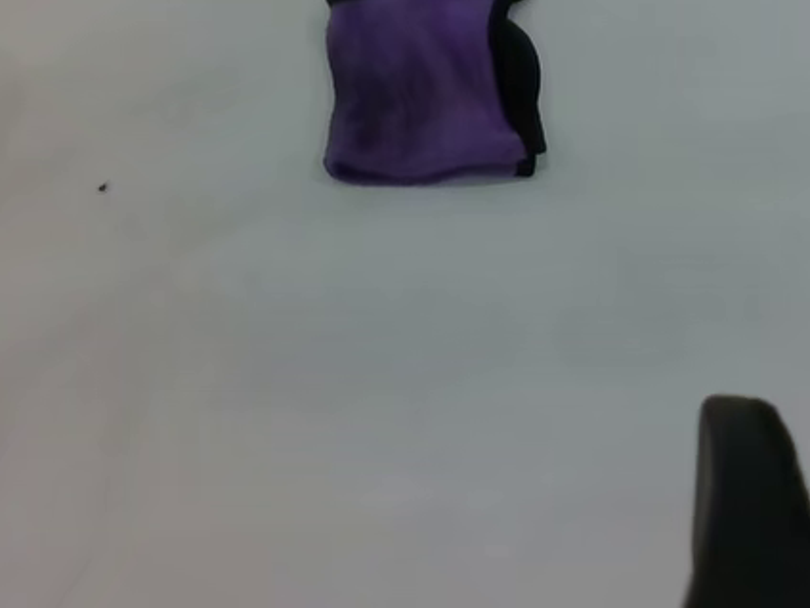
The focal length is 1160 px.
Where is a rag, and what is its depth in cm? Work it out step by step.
Position in the image: (423, 79)
Edges: (330, 66), (540, 68)
Span in pixels = √((540 - 330)² + (68 - 66)²) = 210 px
Real span ≈ 10.7 cm
Depth = focal length × real span / span in pixels = 1160 × 10.7 / 210 = 59.1 cm
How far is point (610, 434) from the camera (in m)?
0.492
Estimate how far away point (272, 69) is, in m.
0.605
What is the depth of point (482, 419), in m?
0.499
